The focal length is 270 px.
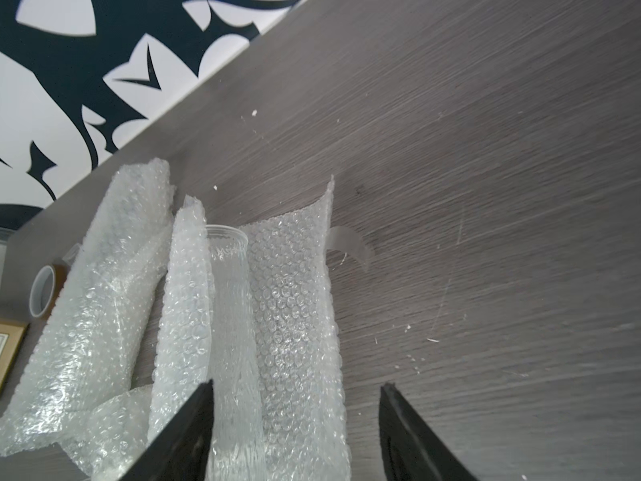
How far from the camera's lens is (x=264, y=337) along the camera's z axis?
0.250m

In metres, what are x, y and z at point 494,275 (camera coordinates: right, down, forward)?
(0.117, 0.022, 0.191)

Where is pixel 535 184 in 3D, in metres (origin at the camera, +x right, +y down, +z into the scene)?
(0.144, -0.035, 0.194)

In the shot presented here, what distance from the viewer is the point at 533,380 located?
17.2 centimetres

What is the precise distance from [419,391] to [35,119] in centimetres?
64.9

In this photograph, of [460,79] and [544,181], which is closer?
[544,181]

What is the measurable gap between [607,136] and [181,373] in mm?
319

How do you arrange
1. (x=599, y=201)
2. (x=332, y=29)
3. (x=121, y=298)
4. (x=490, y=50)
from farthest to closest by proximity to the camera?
(x=332, y=29) > (x=121, y=298) > (x=490, y=50) > (x=599, y=201)

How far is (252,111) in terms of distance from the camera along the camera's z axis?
1.099ft

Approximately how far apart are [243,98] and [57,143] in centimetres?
39.4

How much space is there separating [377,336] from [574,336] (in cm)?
11.4

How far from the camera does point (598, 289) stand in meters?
0.170

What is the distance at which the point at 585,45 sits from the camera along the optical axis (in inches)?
7.96

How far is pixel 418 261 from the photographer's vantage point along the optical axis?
0.696 ft

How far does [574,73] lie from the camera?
201mm

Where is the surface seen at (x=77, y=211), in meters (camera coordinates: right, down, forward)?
(-0.474, -0.054, 0.490)

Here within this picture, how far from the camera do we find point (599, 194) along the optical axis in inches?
7.08

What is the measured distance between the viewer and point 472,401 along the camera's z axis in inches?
7.10

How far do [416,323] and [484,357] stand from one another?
0.145 feet

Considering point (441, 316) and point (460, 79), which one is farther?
point (460, 79)

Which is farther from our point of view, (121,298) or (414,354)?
(121,298)

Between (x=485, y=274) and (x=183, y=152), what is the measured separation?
39.1 centimetres

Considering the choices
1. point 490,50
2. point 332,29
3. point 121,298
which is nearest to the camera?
point 490,50
